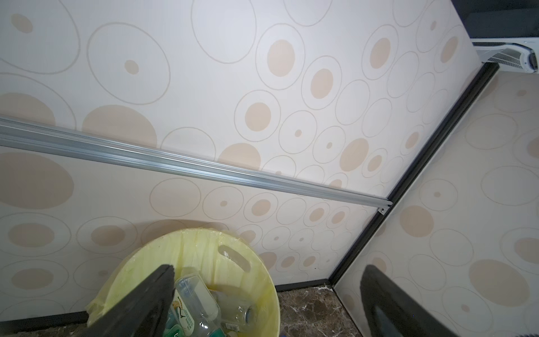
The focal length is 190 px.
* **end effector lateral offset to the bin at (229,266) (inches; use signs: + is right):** -3.4
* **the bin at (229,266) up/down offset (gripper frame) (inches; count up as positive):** -11.8
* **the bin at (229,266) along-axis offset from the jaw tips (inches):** 9.4
